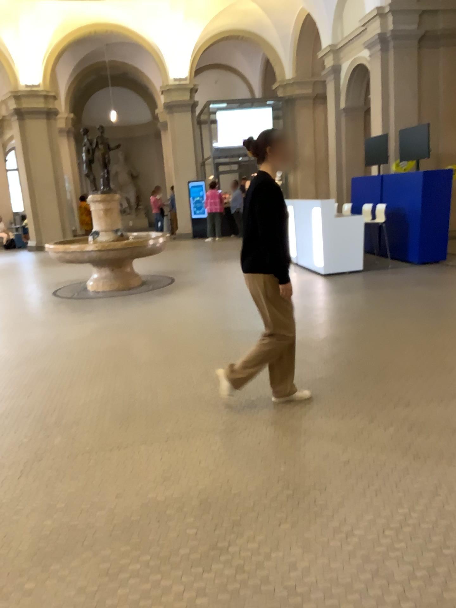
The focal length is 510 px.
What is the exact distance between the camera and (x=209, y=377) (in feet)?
12.9

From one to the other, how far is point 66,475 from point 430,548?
1.79 metres

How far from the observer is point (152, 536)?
216 cm

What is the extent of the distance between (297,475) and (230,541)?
1.86 ft

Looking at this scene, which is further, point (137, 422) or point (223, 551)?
point (137, 422)

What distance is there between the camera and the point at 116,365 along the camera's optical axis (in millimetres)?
4348

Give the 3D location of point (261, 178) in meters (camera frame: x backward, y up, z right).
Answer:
(-2.93, 0.71, 0.19)

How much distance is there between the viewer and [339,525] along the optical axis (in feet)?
7.04

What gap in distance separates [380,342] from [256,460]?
86.9 inches

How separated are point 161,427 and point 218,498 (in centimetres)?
86

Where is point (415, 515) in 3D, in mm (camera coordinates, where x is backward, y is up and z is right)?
(-2172, -908, 796)

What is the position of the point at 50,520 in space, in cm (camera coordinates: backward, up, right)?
(-233, -100, -82)

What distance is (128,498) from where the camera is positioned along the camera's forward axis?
2.44 metres

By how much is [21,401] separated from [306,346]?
2.37 meters

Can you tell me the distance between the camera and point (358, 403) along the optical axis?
3285 millimetres

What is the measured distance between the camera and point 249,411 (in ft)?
10.8

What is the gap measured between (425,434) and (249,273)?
4.43ft

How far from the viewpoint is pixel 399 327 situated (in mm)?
4848

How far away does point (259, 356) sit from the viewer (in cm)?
318
